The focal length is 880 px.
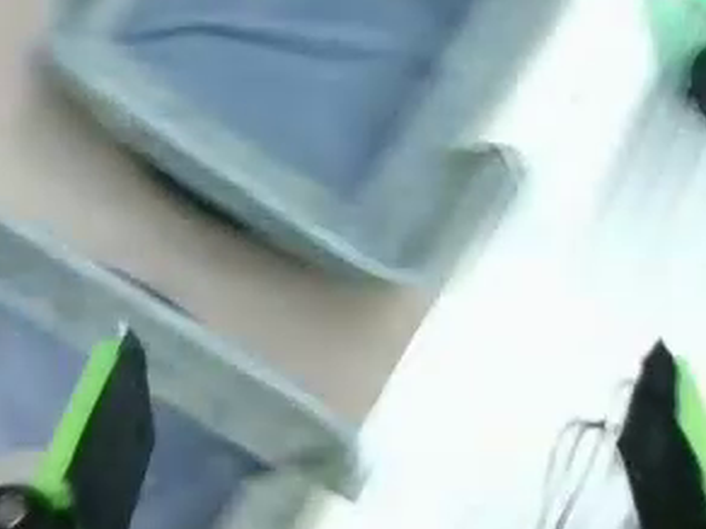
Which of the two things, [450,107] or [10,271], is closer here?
[10,271]

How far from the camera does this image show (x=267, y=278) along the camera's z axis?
45.9cm

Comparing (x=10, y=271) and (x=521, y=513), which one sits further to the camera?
(x=521, y=513)

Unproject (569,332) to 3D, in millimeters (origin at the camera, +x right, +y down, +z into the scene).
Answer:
(167, 54, 667)

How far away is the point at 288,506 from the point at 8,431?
0.14m

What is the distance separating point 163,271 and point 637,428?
1.109 feet

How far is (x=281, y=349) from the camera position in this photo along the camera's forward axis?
45.9 cm

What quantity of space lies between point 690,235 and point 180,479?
1.598 ft

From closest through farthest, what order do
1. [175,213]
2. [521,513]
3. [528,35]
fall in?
[175,213] < [528,35] < [521,513]

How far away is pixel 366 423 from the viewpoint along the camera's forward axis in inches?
18.48

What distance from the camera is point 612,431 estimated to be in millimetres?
672

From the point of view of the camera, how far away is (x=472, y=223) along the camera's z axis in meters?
0.40

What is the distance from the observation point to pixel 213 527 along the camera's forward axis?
430 mm

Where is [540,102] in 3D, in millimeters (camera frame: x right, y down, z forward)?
(91, -77, 411)

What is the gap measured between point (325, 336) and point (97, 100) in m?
0.18

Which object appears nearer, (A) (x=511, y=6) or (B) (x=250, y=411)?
(B) (x=250, y=411)

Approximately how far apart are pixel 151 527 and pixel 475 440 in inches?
10.96

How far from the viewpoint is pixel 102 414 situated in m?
0.12

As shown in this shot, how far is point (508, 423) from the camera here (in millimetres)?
640

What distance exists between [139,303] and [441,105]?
220 mm

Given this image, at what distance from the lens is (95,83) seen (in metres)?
0.34

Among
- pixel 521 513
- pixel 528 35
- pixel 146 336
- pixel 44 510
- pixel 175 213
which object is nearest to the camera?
pixel 44 510

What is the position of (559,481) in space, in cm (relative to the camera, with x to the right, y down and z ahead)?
(15.8, 16.9, 65.0)
